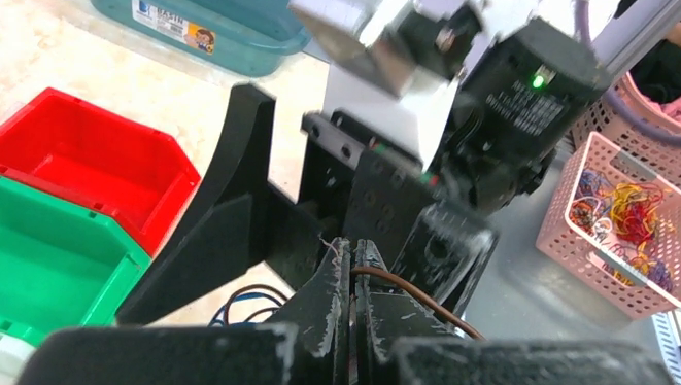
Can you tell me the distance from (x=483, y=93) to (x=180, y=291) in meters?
0.168

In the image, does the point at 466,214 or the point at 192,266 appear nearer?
the point at 466,214

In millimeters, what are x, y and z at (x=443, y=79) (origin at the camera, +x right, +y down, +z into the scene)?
(37, -40, 156)

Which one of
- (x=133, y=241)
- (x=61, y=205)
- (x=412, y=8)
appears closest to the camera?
(x=412, y=8)

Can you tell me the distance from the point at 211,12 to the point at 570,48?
0.711m

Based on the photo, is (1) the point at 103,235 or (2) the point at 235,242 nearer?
(2) the point at 235,242

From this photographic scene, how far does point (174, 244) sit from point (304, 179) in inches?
2.66

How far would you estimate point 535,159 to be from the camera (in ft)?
0.691

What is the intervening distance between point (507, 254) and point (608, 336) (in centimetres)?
18.7

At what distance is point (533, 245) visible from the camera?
2.312 ft

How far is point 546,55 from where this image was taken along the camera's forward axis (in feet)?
0.605

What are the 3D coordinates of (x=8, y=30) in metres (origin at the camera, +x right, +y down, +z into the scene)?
(-0.450, -0.220, 0.609)

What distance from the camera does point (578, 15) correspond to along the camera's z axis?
0.307m

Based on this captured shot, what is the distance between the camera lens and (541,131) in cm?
19.7

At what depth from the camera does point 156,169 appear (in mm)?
520

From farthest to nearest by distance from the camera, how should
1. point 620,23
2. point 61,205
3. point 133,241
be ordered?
point 620,23
point 133,241
point 61,205

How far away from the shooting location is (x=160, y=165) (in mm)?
517

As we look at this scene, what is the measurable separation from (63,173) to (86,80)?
0.160m

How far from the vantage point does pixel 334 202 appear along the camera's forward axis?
0.698ft

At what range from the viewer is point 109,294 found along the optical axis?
41.4cm

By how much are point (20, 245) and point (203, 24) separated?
1.203 feet

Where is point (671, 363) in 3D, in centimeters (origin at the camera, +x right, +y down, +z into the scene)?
(50.0, 26.0, 65.2)
